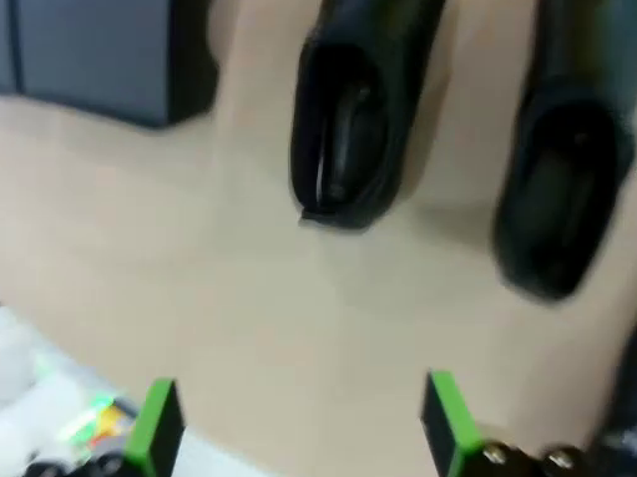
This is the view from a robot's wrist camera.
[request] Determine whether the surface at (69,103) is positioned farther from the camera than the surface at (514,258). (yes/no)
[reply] yes
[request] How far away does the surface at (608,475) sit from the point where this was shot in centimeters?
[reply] 25.4 cm
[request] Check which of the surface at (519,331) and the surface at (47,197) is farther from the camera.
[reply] the surface at (47,197)
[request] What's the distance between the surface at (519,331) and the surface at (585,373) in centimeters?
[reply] 7.1 cm
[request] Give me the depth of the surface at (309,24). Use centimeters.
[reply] 33.6 cm
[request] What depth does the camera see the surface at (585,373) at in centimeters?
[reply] 31.6 cm
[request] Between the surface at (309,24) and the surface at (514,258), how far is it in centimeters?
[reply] 23.7 cm
